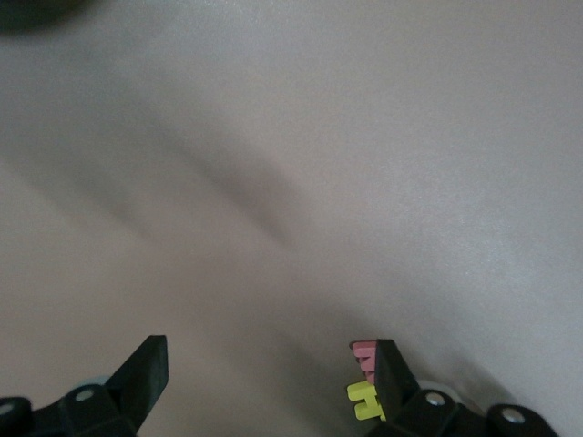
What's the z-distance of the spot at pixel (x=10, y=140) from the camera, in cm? Roughly 23.9 centimetres from the viewpoint.
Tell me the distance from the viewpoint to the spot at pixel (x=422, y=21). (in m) Close to 0.213 metres.
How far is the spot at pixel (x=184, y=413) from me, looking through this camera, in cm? Around 29.6 centimetres.
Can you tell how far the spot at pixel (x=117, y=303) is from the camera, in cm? The depth is 27.0 centimetres.
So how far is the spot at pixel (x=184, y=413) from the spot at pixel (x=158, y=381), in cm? approx 18.8 centimetres
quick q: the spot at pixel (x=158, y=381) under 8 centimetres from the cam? no
